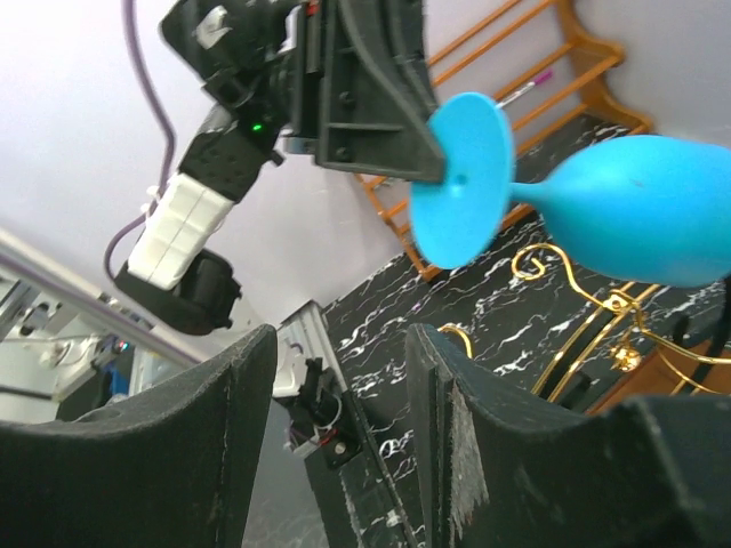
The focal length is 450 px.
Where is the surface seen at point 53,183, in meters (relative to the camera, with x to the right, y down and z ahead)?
(-0.528, -0.160, 0.749)

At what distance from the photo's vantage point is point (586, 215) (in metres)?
0.216

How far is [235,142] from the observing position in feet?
1.099

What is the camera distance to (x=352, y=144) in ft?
0.824

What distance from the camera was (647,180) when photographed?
0.207 metres

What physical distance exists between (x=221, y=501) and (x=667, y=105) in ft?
2.982

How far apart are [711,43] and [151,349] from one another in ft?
3.530

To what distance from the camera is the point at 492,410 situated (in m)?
0.074

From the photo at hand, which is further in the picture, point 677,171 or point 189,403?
point 677,171

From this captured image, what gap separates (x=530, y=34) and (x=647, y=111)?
25.4 centimetres

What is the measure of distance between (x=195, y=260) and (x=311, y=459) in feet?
1.436

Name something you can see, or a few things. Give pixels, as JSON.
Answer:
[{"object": "glass", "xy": [640, 223]}]

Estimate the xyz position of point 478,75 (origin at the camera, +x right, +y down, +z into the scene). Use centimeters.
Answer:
(21.3, -38.7, 85.3)

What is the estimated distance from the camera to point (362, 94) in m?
0.242

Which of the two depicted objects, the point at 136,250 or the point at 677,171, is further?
the point at 136,250

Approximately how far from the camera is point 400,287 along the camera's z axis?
3.023 feet

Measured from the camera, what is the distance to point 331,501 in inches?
27.97

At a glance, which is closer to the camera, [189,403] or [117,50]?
[189,403]
